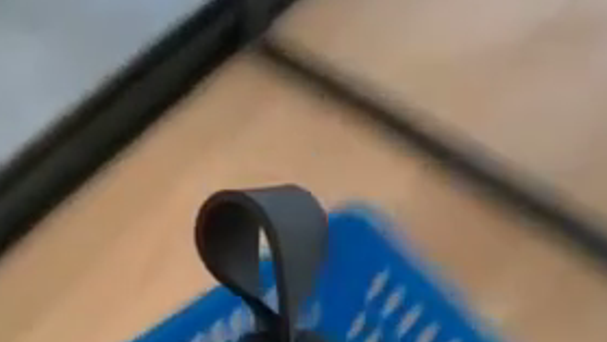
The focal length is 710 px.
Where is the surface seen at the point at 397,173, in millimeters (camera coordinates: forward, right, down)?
(292, 36, 2)

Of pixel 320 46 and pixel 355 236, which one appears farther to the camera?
pixel 320 46

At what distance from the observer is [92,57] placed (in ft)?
4.883

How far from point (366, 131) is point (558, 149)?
0.252 feet

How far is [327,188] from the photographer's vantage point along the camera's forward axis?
0.286 metres

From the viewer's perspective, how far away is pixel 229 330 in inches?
8.04

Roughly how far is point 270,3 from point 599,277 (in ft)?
0.563

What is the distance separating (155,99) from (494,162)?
14.2 cm

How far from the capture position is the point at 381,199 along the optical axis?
284 mm

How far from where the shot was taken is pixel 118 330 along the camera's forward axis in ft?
0.801

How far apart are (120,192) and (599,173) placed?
0.191m

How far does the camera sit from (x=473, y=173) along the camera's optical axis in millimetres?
293

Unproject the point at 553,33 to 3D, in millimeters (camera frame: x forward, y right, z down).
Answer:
(342, 111, -61)

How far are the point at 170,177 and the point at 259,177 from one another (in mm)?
36

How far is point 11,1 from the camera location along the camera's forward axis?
5.222ft

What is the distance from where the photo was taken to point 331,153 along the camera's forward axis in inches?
11.65

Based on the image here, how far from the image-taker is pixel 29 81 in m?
1.443

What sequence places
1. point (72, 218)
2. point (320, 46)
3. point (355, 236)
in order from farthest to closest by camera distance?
point (320, 46) → point (72, 218) → point (355, 236)

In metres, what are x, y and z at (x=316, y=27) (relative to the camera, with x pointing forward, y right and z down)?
(0.340, 0.004, -0.066)

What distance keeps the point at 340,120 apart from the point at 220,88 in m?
0.055

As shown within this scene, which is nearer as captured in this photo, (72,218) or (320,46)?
(72,218)

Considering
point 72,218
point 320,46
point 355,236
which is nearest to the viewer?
point 355,236
